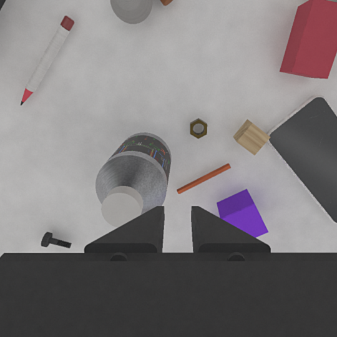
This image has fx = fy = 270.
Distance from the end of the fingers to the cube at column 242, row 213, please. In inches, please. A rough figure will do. 8 in.
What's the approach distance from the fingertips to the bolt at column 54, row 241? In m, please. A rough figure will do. 0.19 m.
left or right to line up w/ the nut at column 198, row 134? Right.
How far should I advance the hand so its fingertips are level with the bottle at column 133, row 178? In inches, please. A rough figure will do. 4 in.
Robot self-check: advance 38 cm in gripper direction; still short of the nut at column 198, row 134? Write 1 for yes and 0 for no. 0
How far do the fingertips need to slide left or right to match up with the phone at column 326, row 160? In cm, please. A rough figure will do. Right: 17 cm.
